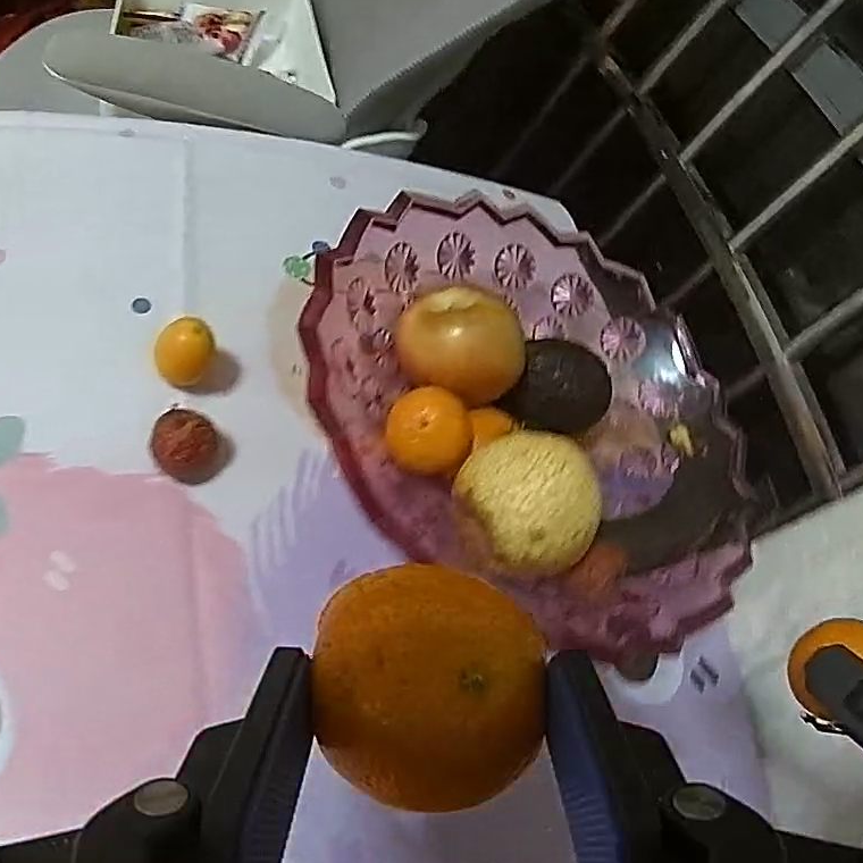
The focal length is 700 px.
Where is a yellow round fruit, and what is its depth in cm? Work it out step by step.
Position in the image: (526, 500)
Edges: (498, 436), (573, 566)
Span in pixels = √((573 - 498)² + (566 - 436)²) = 150 px
Real span ≈ 6.5 cm
Depth = focal length × real span / span in pixels = 700 × 6.5 / 150 = 30.3 cm
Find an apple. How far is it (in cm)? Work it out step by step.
Position in the image: (462, 343)
Edges: (399, 317), (524, 368)
Span in pixels = √((524 - 399)² + (368 - 317)²) = 135 px
Real span ≈ 6.7 cm
Depth = focal length × real span / span in pixels = 700 × 6.7 / 135 = 34.7 cm
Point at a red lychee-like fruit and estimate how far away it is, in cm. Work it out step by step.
Position in the image: (183, 442)
Edges: (170, 476), (201, 414)
Span in pixels = √((201 - 170)² + (476 - 414)²) = 69 px
Real span ≈ 3.1 cm
Depth = focal length × real span / span in pixels = 700 × 3.1 / 69 = 31.4 cm
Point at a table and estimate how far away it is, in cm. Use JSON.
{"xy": [26, 235], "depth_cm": 32.3}
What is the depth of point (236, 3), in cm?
72.3
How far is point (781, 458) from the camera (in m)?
0.513
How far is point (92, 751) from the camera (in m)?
0.244
